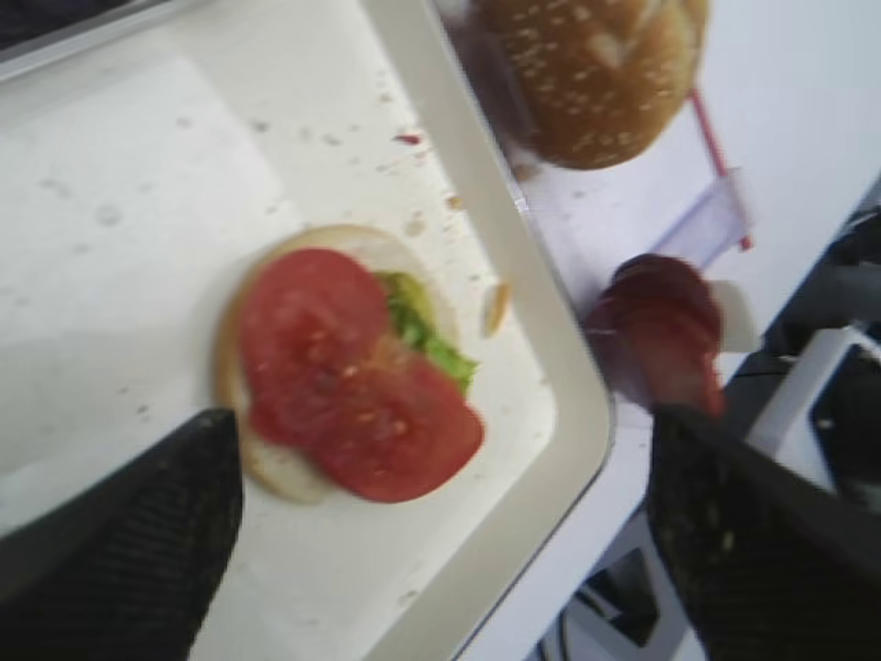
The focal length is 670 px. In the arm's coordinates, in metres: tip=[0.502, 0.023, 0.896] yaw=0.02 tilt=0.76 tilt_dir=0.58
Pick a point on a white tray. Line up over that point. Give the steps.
White tray: at (172, 150)
Spot straight below the gripper: (240, 397)
Gap right in the picture ≈ -0.012 m
Gap up in the picture ≈ 0.072 m
Picture right, in the arm's axes = (cos(yaw), sin(yaw)) = (cos(0.02), sin(0.02)) = (1.000, 0.020)
Picture up, in the arm's axes = (-sin(yaw), cos(yaw)) = (-0.020, 1.000)
Move = gap right × picture right + gap up × picture up = -0.012 × (1.000, 0.020) + 0.072 × (-0.020, 1.000) = (-0.013, 0.072) m
New position = tip + move = (0.502, 0.023) + (-0.013, 0.072) = (0.489, 0.095) m
Distance to move = √((-0.013)² + 0.072²) = 0.073 m
Lined up already (within 0.02 m)? 0.073 ≥ 0.02, so no
